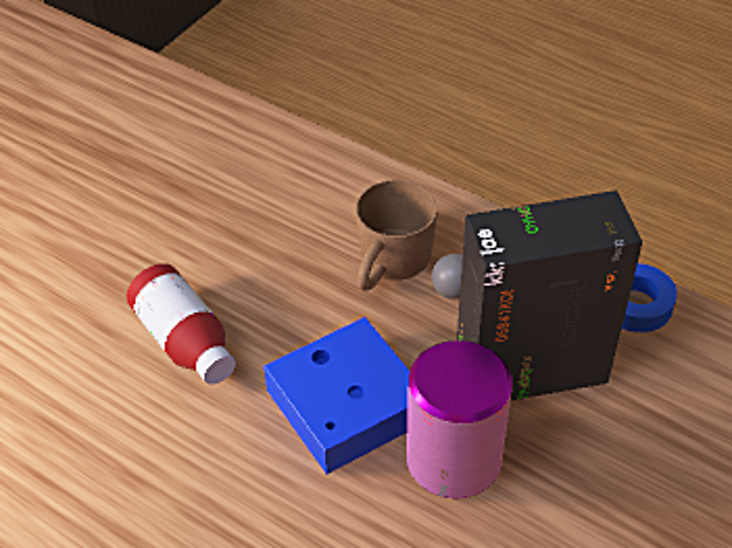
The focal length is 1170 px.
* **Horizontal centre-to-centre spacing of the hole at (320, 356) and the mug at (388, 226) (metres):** 0.157m
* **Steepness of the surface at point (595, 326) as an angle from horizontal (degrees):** 90°
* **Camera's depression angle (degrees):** 48°
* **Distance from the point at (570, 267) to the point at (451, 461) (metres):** 0.164m
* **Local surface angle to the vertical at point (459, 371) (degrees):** 90°
